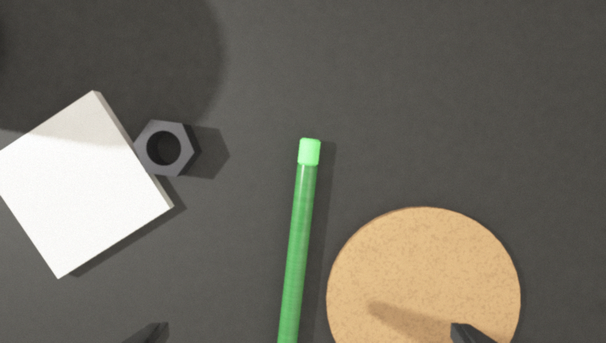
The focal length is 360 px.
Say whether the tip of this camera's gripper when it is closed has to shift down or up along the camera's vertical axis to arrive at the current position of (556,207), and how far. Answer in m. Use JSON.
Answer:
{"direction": "up", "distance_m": 0.033}

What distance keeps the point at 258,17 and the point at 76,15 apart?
0.092 m

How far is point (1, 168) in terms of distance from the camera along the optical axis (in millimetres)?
182

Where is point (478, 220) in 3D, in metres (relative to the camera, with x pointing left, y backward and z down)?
(-0.090, -0.187, 0.025)

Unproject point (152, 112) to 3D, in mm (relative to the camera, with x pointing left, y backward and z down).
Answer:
(77, -185, -30)

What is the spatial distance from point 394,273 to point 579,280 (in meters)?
0.097

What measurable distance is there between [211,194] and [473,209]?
135mm

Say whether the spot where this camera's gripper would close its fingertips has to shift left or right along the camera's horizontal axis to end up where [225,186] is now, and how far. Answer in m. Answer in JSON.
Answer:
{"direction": "left", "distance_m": 0.042}

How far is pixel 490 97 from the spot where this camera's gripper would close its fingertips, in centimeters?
14.3

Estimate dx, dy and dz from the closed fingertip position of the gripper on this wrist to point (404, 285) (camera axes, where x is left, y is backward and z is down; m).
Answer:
(-0.050, -0.067, 0.007)

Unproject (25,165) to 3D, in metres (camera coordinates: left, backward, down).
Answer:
(0.139, -0.181, -0.003)

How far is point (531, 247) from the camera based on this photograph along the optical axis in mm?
187

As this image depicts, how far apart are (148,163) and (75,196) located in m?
0.044

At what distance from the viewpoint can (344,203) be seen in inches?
7.36

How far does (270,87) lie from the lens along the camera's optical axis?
183 mm

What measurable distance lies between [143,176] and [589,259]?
0.232 m

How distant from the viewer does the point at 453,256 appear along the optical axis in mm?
184

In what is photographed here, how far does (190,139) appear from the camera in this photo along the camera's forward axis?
17.5 cm

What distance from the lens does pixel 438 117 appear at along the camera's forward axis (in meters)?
0.183

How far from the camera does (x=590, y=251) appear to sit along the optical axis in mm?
187

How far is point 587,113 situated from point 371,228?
0.123 m

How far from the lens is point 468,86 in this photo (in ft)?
0.596
